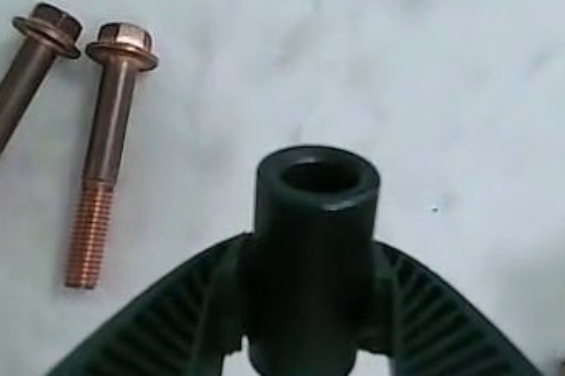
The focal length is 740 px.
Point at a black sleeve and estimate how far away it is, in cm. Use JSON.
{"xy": [314, 217], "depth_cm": 11.3}
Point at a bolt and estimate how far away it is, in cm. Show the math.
Pixel: (101, 151)
Opposite edges: (98, 284), (125, 24)
Size in pixels = √((125 − 98)² + (284 − 24)²) = 261 px
Actual size ≈ 7.2 cm
Distance from the camera = focal length × actual size / size in pixels = 740 × 7.2 / 261 = 20.4 cm
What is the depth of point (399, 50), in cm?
23.0
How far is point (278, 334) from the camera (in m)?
0.12
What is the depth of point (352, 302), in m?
0.12
